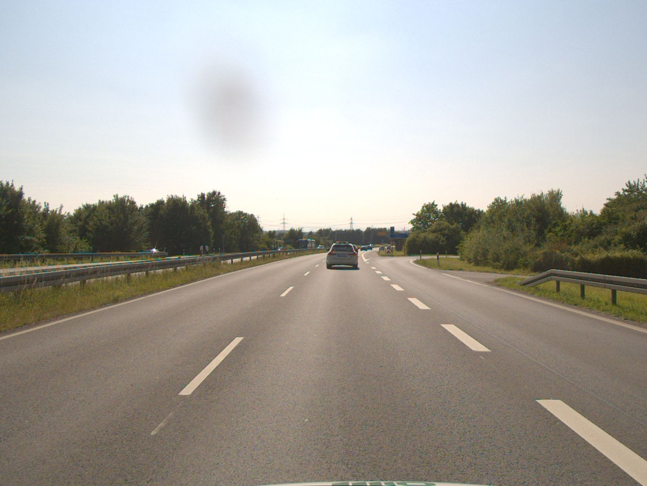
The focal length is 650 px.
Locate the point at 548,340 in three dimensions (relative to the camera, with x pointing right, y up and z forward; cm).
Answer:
(358, -149, 1028)

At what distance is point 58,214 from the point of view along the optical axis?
189 feet

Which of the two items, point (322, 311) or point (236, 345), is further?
point (322, 311)

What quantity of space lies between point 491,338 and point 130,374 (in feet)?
19.3

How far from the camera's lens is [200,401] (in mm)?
6377

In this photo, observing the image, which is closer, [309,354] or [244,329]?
[309,354]

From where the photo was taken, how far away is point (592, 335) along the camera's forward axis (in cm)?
1105

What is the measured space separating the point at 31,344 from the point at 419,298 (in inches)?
428

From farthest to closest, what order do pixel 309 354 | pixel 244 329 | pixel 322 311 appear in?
pixel 322 311, pixel 244 329, pixel 309 354

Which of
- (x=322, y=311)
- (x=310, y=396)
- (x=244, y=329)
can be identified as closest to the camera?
(x=310, y=396)

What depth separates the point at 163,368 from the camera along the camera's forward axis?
8.12 metres

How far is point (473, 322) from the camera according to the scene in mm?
12758

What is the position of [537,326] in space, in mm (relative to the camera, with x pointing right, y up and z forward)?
(4048, -1508, 12225)

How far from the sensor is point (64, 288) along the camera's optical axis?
15713 millimetres

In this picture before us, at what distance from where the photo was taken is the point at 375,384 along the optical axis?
23.2ft

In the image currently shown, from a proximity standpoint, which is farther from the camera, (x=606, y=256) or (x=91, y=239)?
(x=91, y=239)

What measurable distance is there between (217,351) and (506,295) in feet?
41.7

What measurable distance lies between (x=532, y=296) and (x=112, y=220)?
6452 centimetres

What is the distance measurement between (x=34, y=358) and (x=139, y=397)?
290 cm

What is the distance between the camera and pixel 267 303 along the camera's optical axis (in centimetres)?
1633

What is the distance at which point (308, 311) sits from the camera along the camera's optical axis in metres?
14.6

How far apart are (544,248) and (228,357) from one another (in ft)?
137

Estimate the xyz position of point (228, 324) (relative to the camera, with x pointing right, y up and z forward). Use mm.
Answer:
(-1758, -1439, 12234)
